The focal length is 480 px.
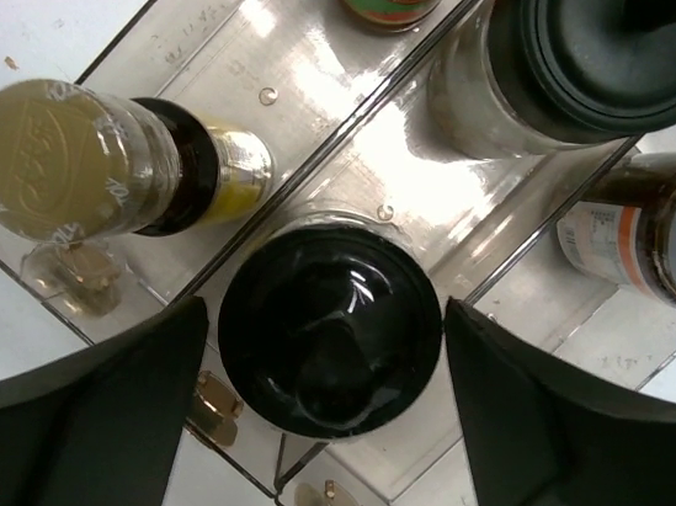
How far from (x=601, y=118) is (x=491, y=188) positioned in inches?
4.38

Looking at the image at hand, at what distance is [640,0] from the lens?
0.114 m

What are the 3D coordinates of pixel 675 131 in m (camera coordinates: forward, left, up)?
(0.203, -0.145, 0.052)

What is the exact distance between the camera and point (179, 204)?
115 millimetres

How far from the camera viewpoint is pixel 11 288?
0.240 metres

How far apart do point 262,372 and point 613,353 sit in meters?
0.173

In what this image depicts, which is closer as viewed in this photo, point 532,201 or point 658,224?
point 658,224

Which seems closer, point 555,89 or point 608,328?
point 555,89

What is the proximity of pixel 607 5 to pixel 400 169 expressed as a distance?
123mm

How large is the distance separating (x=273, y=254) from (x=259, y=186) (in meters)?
0.071

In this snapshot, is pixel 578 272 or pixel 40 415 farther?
pixel 578 272

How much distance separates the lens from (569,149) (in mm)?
158

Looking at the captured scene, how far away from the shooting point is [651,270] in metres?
0.169

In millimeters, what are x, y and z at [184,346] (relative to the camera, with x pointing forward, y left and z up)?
(129, 41, -25)

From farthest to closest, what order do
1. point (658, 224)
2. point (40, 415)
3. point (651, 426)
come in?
point (658, 224)
point (40, 415)
point (651, 426)

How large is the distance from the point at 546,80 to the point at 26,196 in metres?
0.120

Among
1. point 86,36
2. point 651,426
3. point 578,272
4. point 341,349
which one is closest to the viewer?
point 651,426

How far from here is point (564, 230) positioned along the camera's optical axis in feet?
0.745

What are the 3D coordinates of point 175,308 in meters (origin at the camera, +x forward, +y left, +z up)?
(0.134, 0.045, -0.015)

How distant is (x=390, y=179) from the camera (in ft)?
0.774

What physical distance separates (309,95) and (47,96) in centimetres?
16.1

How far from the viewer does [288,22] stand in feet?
0.731

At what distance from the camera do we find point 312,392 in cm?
12.0
